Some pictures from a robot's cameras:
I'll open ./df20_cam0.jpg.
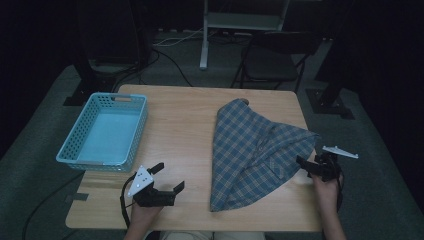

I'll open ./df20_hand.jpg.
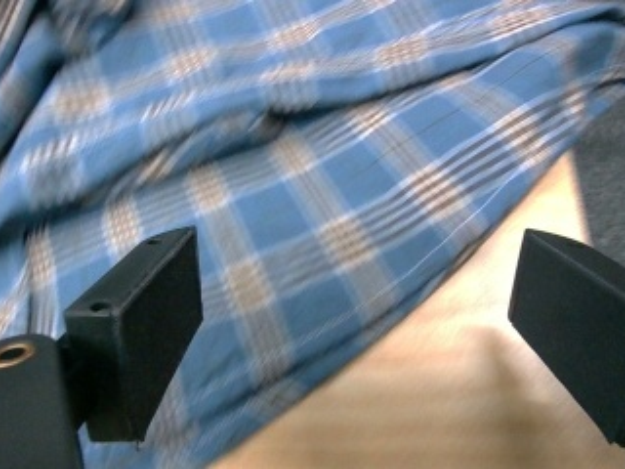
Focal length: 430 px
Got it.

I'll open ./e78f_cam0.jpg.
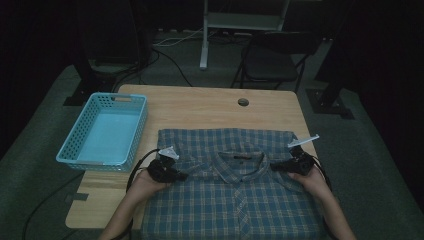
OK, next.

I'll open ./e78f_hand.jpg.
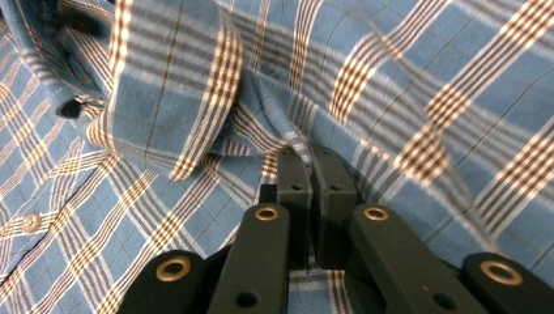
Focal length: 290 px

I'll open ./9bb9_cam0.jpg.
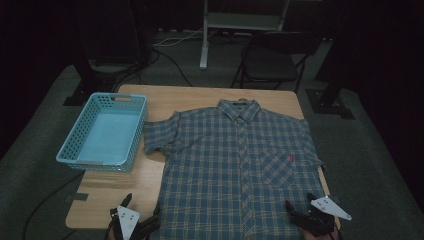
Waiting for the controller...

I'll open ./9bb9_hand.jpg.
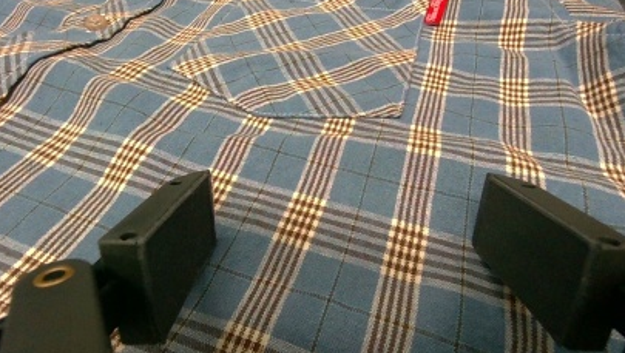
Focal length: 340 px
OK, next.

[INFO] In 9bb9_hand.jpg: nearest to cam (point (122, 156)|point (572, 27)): Point (122, 156)
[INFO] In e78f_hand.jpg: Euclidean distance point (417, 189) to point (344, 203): 0.026 m
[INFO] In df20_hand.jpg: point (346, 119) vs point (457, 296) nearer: Point (457, 296)
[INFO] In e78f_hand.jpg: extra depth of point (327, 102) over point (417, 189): 0.033 m
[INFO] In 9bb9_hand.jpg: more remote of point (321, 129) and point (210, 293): Point (321, 129)
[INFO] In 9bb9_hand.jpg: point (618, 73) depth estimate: 0.136 m
